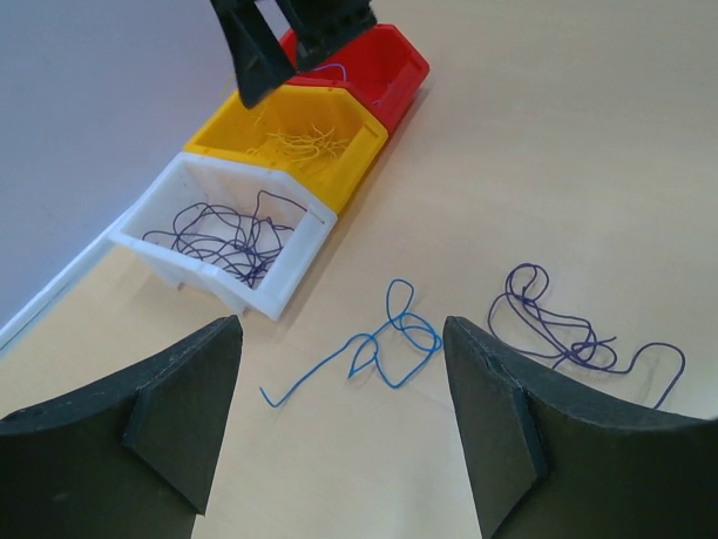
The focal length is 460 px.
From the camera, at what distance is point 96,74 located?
1.625ft

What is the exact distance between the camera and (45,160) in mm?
485

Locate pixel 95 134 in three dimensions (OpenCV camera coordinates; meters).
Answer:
(-0.298, -0.153, 0.517)

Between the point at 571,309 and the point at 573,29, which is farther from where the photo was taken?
the point at 573,29

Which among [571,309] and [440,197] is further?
[440,197]

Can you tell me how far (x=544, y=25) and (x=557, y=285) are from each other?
400 mm

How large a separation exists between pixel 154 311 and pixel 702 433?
19.43 inches

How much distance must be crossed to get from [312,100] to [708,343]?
16.60 inches

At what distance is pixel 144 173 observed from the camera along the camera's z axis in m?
0.58

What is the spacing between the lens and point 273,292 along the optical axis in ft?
1.29

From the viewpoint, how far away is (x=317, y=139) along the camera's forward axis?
21.23 inches

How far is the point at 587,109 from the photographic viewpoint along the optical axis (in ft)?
1.61

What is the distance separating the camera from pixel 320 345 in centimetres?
40.4

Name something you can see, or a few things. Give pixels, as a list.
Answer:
- curly dark purple strand (561, 332)
- curly blue strand (393, 329)

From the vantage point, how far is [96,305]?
1.620 ft

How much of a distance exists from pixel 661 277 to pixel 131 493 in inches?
15.95

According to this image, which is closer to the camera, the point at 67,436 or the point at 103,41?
the point at 67,436

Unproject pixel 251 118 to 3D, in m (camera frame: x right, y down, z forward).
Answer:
(-0.127, -0.179, 0.544)
